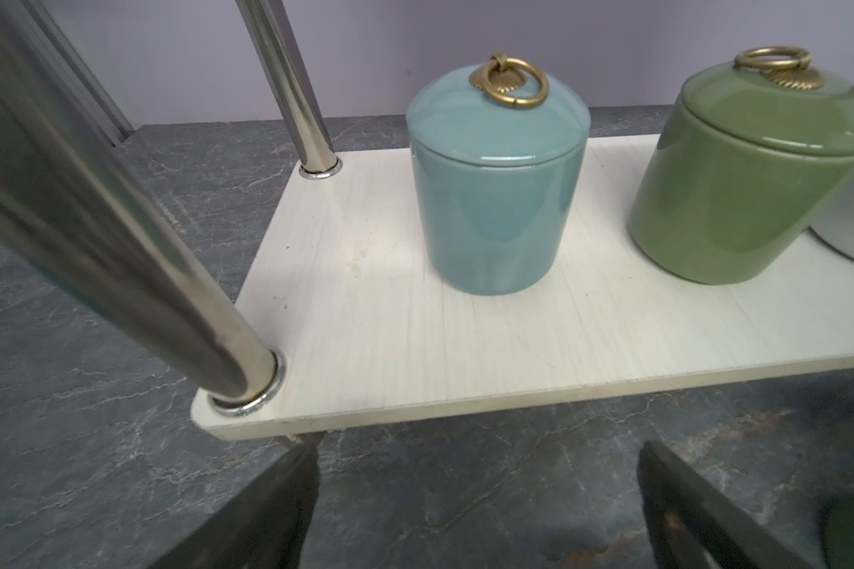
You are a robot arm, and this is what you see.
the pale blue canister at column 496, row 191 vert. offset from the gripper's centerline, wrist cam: 5.9 cm up
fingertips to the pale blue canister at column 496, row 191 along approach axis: 6.0 cm
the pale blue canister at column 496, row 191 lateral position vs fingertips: 1.0 cm to the right
